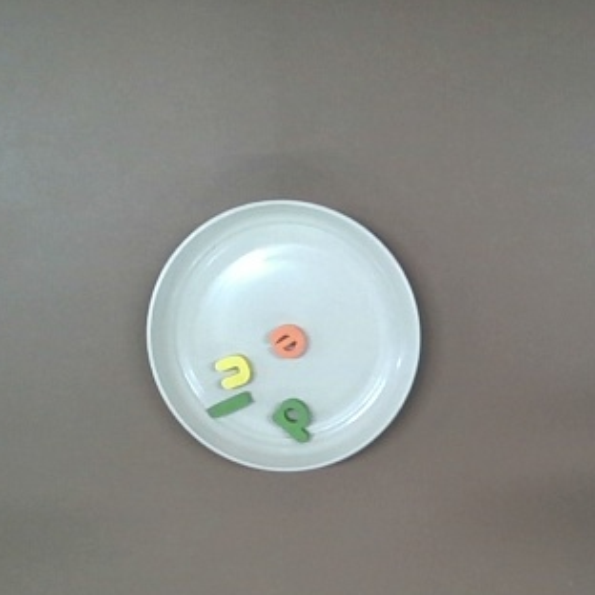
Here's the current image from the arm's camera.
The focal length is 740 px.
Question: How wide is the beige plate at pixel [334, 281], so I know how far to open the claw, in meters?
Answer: 0.200 meters

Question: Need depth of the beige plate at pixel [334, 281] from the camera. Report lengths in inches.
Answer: 21.6 inches

